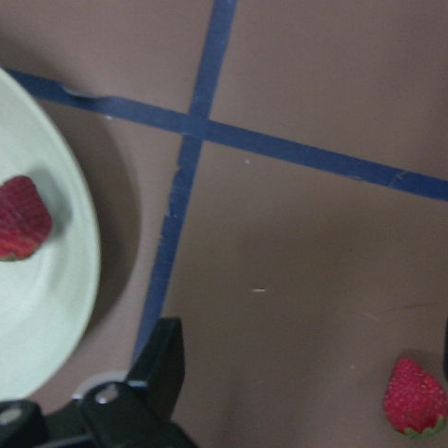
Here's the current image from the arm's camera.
Query: how much left or right till im lined up with the plate at (34, 302)
Answer in millimeters. Reply in plain English.
Result: I need to move sideways to line up with the plate at (34, 302), and the move is 136 mm to the left.
Query: If we only count the gripper's forward direction, how far is the plate at (34, 302) from the fingertips? Answer in millimeters. Reply in plain English.
Result: In the pointing direction, the distance still to close between the jaws and the plate at (34, 302) is 54 mm.
